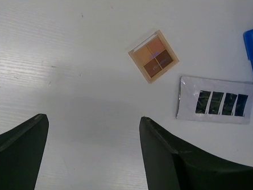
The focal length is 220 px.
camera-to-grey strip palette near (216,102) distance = 17 inches.
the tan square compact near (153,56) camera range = 15 inches.
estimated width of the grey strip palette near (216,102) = 3 inches.
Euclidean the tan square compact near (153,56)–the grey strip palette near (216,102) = 6 inches.
